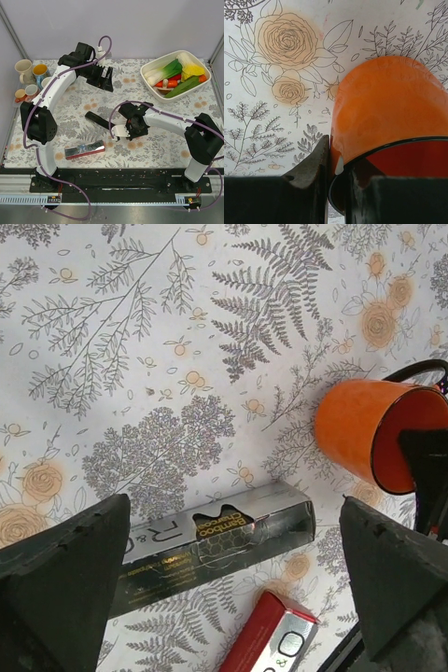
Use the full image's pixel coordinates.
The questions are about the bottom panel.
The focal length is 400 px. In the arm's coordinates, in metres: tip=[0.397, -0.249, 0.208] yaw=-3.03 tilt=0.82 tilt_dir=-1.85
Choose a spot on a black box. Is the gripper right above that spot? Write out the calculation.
Black box: pixel (214, 537)
Where the gripper would land: (144, 445)
Offset right in the image: about 0.044 m
Offset up in the image: about -0.068 m
Image right, in the arm's axes = (cos(yaw), sin(yaw)) = (cos(-3.03), sin(-3.03)) = (-0.994, -0.111)
Image up, in the arm's axes = (-sin(yaw), cos(yaw)) = (0.111, -0.994)
Move = offset right * image right + offset up * image up = 0.044 * (-0.994, -0.111) + (-0.068) * (0.111, -0.994) = (-0.051, 0.063) m
New position = tip + move = (0.397, -0.249) + (-0.051, 0.063) = (0.346, -0.186) m
Length of the move = sqrt((-0.051)^2 + 0.063^2) = 0.081 m
Lined up (within 0.02 m)? 0.081 >= 0.02, so no
